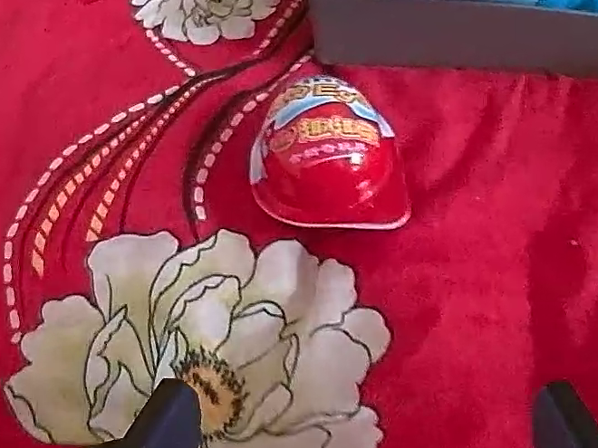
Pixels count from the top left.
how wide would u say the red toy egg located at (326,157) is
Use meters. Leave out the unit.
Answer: 0.051
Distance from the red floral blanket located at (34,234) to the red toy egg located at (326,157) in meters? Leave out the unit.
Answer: 0.108
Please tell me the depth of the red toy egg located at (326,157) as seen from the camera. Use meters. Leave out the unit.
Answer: 0.178
